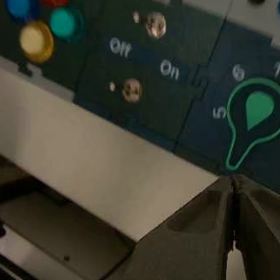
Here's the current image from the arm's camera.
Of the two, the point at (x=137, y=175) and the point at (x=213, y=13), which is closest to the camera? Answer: the point at (x=213, y=13)
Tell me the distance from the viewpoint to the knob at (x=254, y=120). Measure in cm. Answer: 23.3 centimetres
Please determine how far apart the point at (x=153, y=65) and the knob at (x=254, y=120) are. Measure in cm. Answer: 9.5 centimetres
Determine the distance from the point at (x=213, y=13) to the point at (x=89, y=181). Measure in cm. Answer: 25.4 centimetres
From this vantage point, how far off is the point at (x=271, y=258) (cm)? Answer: 8.3 centimetres
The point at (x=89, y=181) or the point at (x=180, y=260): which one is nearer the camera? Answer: the point at (x=180, y=260)
